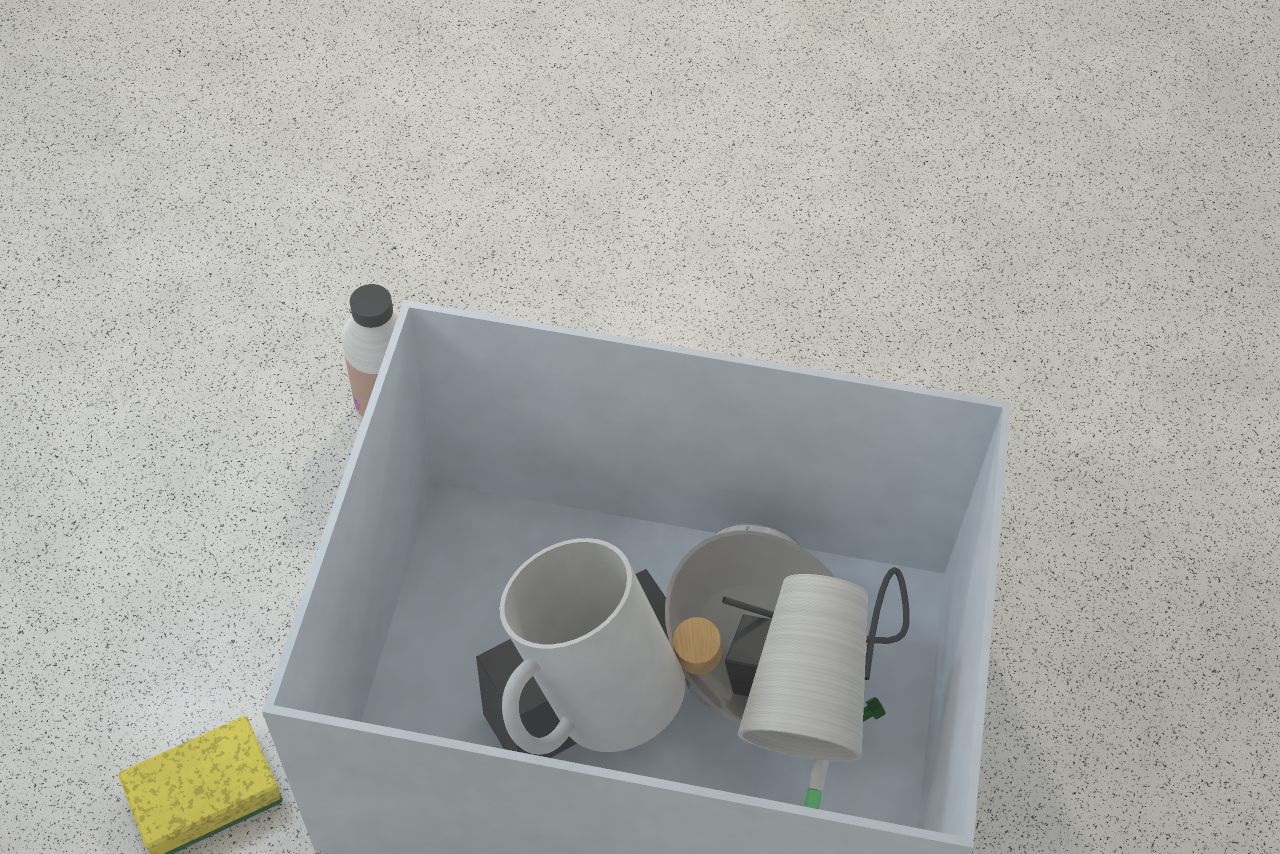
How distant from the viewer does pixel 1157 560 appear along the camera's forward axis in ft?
4.209

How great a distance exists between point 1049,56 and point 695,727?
755 millimetres

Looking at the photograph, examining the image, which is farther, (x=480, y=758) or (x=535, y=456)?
(x=535, y=456)

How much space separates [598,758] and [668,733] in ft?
0.171

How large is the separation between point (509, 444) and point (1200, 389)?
563 millimetres

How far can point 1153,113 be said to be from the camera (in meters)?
1.543

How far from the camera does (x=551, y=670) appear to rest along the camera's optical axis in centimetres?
100.9

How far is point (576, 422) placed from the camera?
1197mm

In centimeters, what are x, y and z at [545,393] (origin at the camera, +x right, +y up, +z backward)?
(-6.5, 2.3, -117.5)

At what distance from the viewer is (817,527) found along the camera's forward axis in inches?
49.20

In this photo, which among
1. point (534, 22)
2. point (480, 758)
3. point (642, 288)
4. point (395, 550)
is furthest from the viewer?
point (534, 22)

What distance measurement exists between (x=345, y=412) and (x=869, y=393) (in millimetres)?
447

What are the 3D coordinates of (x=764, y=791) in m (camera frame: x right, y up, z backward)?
(0.085, -0.249, -1.170)

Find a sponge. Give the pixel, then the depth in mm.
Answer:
(200, 787), 1135 mm

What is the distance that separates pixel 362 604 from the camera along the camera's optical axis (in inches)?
44.73

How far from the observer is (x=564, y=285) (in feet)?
4.647

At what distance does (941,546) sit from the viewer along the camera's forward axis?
123.9 cm

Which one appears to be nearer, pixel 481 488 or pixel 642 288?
pixel 481 488
